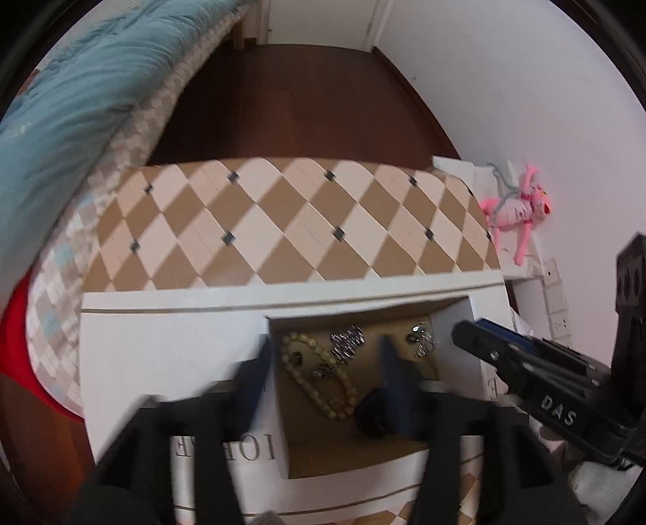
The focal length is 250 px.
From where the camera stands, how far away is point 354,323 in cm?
22.3

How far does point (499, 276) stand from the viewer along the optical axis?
295mm

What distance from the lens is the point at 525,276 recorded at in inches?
24.92

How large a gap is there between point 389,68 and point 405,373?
1.984 m

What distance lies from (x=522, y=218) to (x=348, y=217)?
2.236ft

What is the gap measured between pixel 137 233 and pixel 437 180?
41.5cm

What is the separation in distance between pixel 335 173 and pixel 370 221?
7.7 centimetres

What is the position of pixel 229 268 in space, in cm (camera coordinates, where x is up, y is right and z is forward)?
(0.6, -9.5, 23.7)

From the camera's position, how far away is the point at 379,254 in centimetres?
27.0

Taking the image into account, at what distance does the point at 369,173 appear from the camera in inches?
12.05

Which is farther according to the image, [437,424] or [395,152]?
[395,152]

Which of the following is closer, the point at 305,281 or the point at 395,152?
the point at 305,281

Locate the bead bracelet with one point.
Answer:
[319,380]

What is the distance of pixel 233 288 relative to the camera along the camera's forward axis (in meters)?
0.231

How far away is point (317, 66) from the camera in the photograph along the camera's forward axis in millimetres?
1174

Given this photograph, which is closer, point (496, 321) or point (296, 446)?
point (296, 446)

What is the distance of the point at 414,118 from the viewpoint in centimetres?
111.5

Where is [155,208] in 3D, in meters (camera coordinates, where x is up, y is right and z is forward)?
(0.080, -0.205, 0.242)
